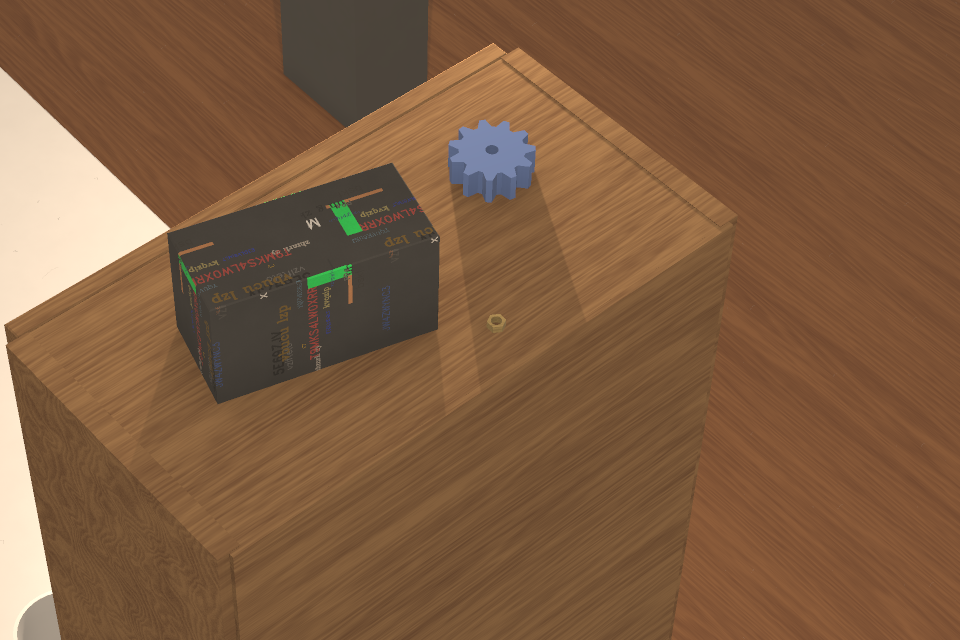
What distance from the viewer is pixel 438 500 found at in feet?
4.394

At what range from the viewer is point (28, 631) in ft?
5.886

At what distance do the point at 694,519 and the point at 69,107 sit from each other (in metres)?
1.199

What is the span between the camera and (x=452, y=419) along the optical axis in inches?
50.95

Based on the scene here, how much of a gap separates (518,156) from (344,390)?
19.6 centimetres

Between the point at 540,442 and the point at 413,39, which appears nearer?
the point at 540,442

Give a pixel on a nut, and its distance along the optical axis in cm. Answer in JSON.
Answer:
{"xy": [496, 319], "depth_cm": 133.1}

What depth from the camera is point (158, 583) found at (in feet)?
4.307

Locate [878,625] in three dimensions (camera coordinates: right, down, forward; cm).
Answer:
(51.2, 39.3, 300.8)

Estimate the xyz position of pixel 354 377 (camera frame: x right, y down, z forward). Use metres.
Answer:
(-0.070, 0.032, 1.303)

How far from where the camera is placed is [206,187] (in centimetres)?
350.0

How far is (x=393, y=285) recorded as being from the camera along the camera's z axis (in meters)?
1.282

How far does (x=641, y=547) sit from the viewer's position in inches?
62.26

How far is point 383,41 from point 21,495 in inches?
63.85

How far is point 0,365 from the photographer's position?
81.50 inches

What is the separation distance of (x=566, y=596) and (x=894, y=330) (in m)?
1.889

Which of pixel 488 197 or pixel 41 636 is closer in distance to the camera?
pixel 488 197

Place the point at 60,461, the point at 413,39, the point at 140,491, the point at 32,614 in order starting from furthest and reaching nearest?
the point at 413,39, the point at 32,614, the point at 60,461, the point at 140,491
